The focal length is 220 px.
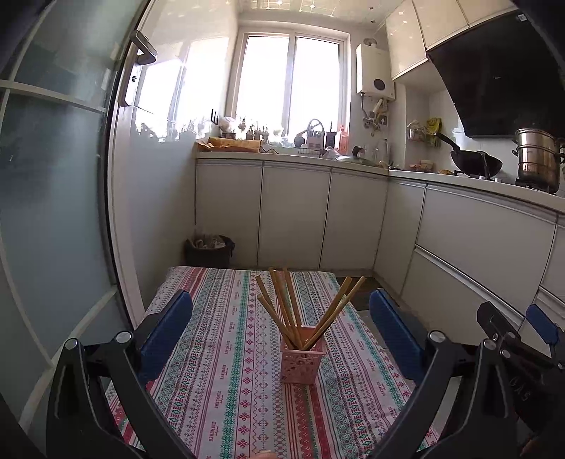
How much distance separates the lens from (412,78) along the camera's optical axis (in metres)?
1.138

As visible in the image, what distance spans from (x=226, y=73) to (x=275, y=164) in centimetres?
112.4

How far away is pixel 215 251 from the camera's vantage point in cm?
106.3

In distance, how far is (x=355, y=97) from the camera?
1.602m

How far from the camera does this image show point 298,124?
179.7cm

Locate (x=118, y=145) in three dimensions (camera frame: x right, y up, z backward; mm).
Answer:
(-334, 174, -324)

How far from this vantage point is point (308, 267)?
1418 mm

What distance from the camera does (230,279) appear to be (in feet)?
2.372

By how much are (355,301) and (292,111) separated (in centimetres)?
163.8

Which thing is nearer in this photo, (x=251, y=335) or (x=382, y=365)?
(x=382, y=365)

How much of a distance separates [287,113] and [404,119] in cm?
102.4

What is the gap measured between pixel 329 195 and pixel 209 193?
72.4 centimetres

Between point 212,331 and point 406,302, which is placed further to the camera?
point 406,302

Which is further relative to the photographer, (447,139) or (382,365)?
(447,139)

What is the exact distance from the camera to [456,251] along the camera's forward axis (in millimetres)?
698

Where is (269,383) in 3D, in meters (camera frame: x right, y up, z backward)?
(-0.026, -0.296, -0.348)

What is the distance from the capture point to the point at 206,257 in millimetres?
1056
